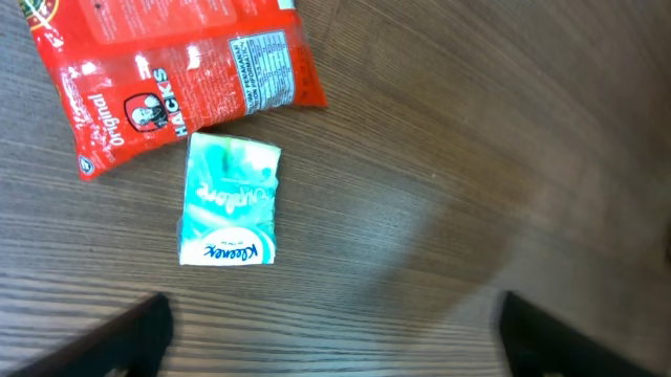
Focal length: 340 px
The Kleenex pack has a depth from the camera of 19 cm.
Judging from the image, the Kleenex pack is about 7 cm long.
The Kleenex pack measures 5 cm across.
